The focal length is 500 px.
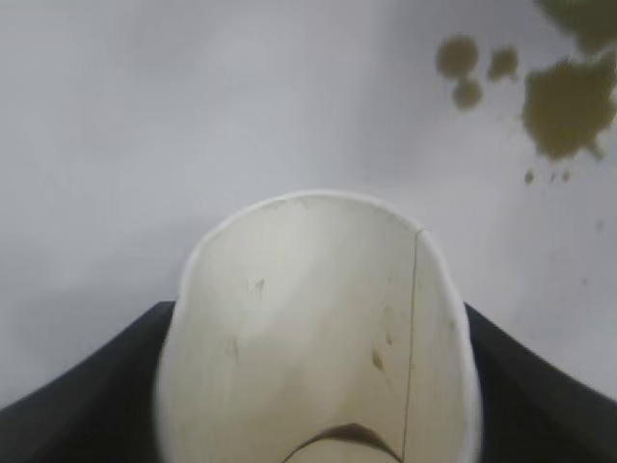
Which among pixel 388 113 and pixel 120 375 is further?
pixel 388 113

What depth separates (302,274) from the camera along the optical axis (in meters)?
0.173

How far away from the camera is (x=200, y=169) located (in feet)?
0.819

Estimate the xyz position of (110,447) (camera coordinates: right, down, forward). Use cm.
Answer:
(-3.2, 3.7, 8.0)

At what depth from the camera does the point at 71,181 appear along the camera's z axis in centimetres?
26.7

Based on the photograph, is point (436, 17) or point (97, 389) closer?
point (97, 389)

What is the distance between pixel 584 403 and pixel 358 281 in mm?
99

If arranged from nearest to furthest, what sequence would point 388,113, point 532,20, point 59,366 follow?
1. point 532,20
2. point 388,113
3. point 59,366

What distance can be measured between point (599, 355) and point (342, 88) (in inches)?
6.70

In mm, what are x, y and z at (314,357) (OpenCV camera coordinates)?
(0, 50, 179)

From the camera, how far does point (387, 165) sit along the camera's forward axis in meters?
0.236

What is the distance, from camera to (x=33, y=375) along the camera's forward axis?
1.027ft

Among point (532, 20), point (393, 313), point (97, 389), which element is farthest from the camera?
point (532, 20)

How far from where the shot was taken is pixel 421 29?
21.5cm

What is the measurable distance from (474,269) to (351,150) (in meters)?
0.081

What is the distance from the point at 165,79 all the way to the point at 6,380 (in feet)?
0.740

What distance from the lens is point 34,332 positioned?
0.999 ft

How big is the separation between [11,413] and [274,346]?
0.104m

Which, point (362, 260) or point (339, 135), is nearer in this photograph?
point (362, 260)

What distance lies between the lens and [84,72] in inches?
9.83

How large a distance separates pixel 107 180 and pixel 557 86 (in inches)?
8.57

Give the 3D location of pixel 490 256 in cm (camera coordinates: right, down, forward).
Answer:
(8.2, 1.8, 23.3)

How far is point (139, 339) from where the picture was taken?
97 mm
